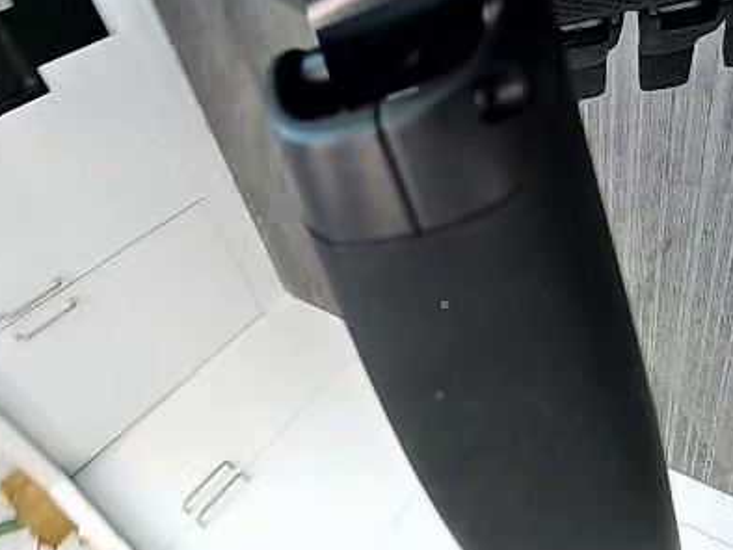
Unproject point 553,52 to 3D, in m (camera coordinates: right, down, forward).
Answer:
(0.016, -0.019, 0.046)

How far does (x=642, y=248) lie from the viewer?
2.582 ft

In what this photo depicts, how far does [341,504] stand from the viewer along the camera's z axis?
3.999ft

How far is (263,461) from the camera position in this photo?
1.31 meters

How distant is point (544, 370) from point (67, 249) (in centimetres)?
157.5

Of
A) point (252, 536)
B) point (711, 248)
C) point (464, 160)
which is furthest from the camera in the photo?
point (252, 536)

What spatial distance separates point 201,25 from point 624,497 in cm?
120.9

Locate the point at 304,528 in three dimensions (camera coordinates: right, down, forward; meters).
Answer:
(-0.123, 0.521, 1.186)

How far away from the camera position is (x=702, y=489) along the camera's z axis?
0.95 m

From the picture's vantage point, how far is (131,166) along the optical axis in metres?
1.44

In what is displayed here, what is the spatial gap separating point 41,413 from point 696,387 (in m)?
1.47

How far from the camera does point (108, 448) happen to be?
137.4 cm

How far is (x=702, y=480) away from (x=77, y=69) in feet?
5.03

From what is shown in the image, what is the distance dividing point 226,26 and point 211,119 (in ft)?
0.78

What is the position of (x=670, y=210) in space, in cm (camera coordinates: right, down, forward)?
(42.3, -8.9, 73.2)

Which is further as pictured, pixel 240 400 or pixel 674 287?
pixel 240 400

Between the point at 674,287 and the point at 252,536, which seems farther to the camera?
the point at 252,536

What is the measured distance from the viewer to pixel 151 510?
48.98 inches

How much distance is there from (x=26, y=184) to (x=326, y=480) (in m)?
0.93

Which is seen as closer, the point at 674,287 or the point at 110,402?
the point at 674,287

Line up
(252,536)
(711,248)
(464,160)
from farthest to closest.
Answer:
(252,536), (711,248), (464,160)

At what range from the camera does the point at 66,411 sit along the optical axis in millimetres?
1470

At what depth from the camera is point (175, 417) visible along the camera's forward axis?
1434 millimetres
